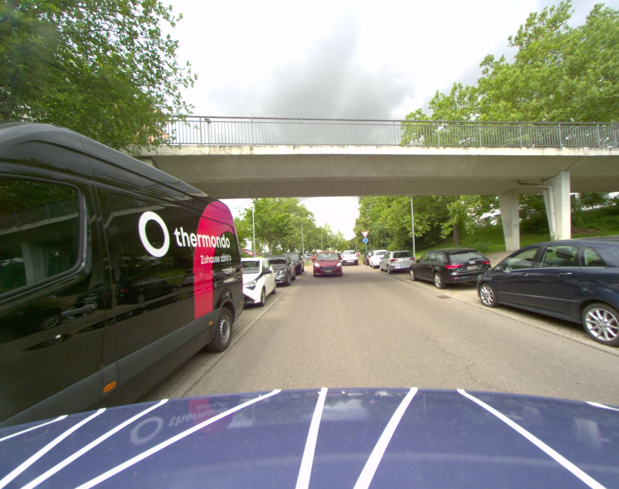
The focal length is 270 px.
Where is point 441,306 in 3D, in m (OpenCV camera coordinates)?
(3.84, 1.79, 7.41)

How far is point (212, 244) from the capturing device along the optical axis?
4.21 metres

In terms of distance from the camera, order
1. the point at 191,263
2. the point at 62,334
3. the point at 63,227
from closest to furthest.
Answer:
the point at 62,334 → the point at 63,227 → the point at 191,263

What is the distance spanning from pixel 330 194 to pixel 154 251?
1270 cm

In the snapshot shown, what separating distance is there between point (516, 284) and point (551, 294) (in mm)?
855

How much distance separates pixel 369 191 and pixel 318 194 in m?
2.86

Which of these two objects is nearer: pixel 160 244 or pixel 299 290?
pixel 160 244

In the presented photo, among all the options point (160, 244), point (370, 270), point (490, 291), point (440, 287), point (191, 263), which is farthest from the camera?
point (370, 270)

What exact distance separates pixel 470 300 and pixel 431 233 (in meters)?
28.6

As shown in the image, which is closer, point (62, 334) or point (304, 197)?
point (62, 334)

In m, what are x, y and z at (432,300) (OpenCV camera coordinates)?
(4.04, 1.81, 8.37)

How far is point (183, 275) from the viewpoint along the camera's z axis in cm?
322

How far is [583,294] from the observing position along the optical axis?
3858 mm

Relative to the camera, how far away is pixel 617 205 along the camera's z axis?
24193 mm

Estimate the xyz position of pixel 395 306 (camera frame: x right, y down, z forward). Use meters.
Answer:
(2.54, 1.83, 7.58)

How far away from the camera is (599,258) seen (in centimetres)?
378

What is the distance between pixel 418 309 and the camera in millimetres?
7104

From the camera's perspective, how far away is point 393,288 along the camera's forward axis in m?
11.1

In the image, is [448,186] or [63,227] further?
[448,186]

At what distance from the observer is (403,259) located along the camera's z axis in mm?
15989

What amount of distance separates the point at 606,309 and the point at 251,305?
6.98 metres

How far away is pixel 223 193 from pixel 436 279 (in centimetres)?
1096

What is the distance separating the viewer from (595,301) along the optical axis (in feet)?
12.1
